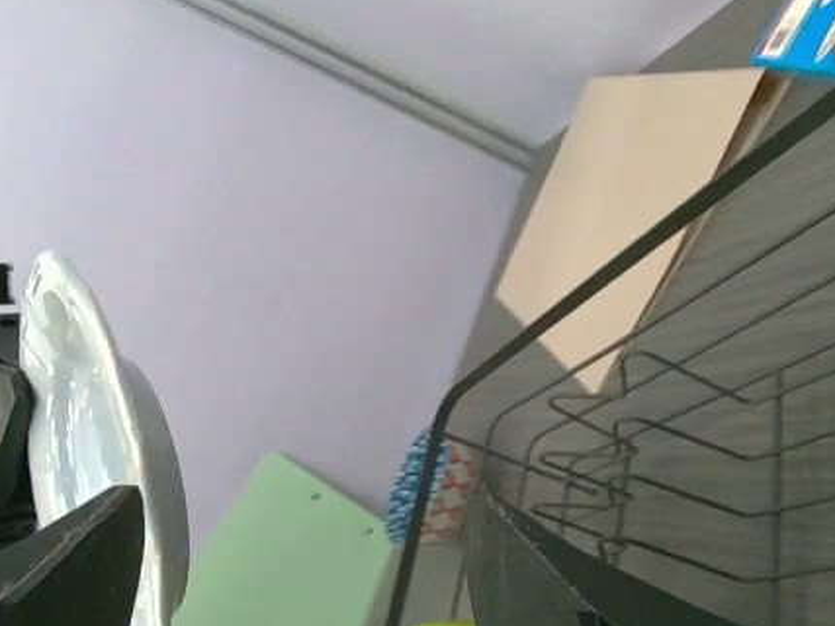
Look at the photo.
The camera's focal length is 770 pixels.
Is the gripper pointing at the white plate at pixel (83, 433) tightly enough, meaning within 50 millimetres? no
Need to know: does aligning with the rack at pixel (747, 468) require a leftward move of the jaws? no
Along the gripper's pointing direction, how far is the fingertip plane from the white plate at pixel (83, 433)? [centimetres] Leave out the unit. 7.7
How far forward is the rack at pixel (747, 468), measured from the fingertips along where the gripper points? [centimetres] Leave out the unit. 14.9
